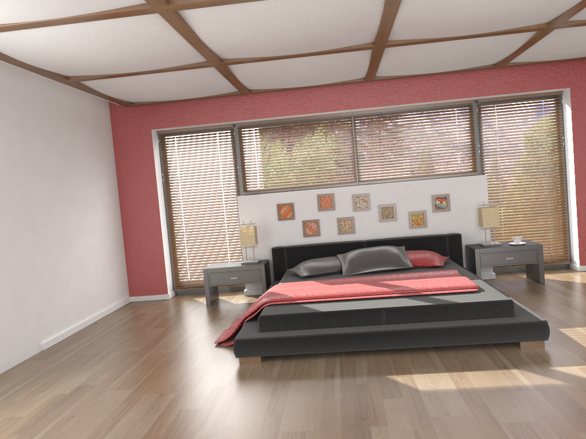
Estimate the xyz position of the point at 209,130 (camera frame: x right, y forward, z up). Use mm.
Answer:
(-1040, 6341, 1119)

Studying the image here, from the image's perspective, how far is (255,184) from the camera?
20.7 ft

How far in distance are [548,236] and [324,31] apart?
13.1 ft

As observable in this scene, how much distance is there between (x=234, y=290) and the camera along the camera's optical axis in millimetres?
6451

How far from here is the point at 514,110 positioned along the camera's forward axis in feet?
19.7

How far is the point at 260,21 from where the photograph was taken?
3325 millimetres

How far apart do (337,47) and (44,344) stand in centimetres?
362

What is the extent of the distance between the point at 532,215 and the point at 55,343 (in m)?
5.35

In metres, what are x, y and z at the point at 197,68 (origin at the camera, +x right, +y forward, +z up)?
(-0.86, 4.57, 1.36)

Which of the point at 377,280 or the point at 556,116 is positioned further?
the point at 556,116

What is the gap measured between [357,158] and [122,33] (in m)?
3.43

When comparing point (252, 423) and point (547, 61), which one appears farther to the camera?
point (547, 61)

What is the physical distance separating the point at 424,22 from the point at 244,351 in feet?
8.88

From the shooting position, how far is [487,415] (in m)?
2.56

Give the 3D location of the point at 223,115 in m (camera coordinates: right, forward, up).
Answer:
(-0.84, 6.11, 1.26)

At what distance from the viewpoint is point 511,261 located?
5402 mm

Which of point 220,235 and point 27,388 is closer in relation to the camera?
point 27,388

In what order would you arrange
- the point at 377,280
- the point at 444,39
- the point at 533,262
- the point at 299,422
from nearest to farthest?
the point at 299,422, the point at 444,39, the point at 377,280, the point at 533,262

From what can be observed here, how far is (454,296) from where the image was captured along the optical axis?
386 cm

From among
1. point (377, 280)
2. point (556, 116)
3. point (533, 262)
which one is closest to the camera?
point (377, 280)

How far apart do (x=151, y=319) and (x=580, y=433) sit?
161 inches

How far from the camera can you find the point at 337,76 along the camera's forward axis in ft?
17.1

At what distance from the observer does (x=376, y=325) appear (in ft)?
12.1
